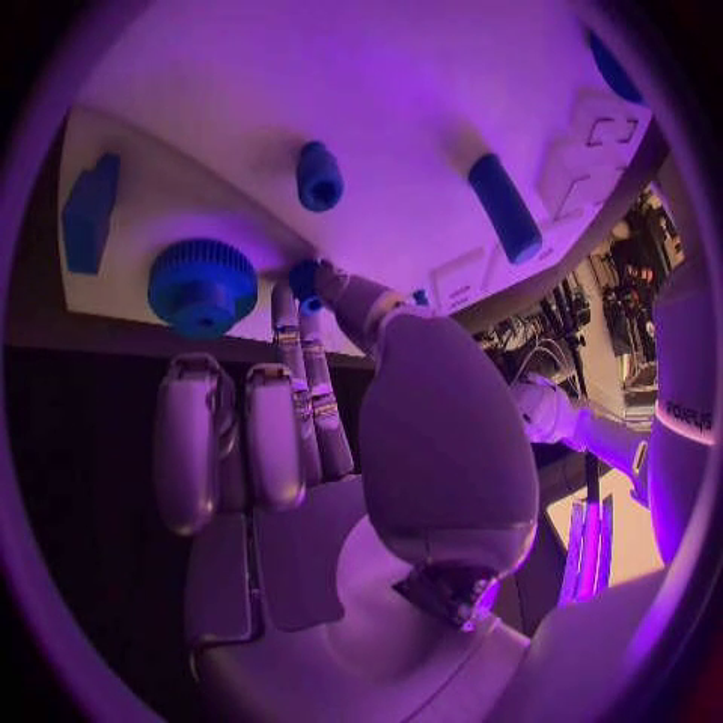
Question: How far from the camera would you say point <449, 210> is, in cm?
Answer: 9.2 cm

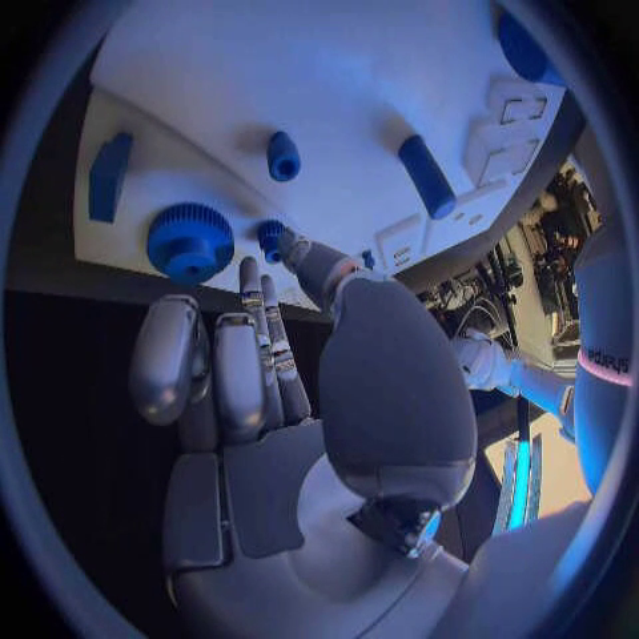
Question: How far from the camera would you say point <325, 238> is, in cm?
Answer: 15.5 cm

